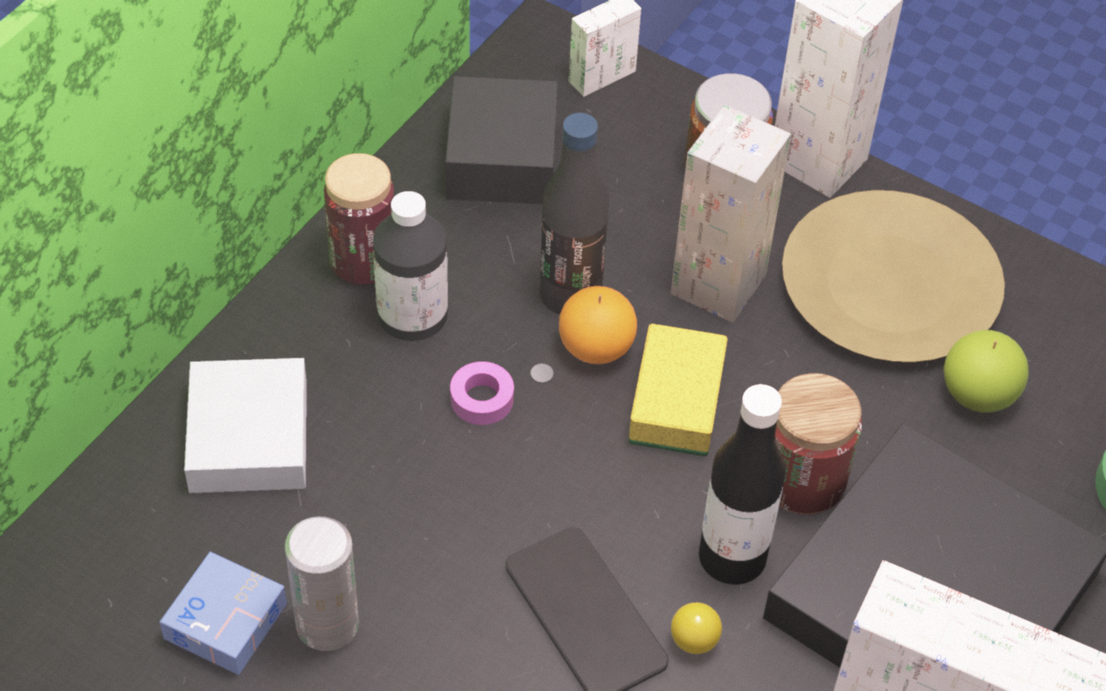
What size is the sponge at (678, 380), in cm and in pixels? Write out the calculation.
Real size: about 11.7 cm
Edge pixels: (667, 449), (687, 329)
Apparent size = sqrt((687 - 667)^2 + (449 - 329)^2) = 122 px
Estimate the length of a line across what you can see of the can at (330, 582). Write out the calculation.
Real size: about 5.2 cm
Edge pixels: (290, 587), (354, 580)
Apparent size = sqrt((354 - 290)^2 + (587 - 580)^2) = 64 px
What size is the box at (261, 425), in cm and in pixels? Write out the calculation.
Real size: about 10.4 cm
Edge pixels: (187, 425), (305, 425)
Apparent size = 305 - 187 = 118 px
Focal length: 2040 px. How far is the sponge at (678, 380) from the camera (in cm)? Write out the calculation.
Depth = focal length * real size / apparent size = 2040 * 11.7 / 122 = 195.6 cm
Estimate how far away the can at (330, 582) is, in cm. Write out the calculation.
Depth = focal length * real size / apparent size = 2040 * 5.2 / 64 = 165.8 cm
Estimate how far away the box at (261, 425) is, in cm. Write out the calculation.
Depth = focal length * real size / apparent size = 2040 * 10.4 / 118 = 179.8 cm
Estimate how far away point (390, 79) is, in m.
2.220
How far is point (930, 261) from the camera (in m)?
1.992
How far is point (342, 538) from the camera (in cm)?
162.6
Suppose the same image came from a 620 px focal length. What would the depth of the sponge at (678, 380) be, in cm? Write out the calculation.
Depth = focal length * real size / apparent size = 620 * 11.7 / 122 = 59.5 cm
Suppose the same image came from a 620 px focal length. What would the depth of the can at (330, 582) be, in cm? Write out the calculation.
Depth = focal length * real size / apparent size = 620 * 5.2 / 64 = 50.4 cm
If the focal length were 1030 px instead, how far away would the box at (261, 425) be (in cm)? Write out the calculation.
Depth = focal length * real size / apparent size = 1030 * 10.4 / 118 = 90.8 cm
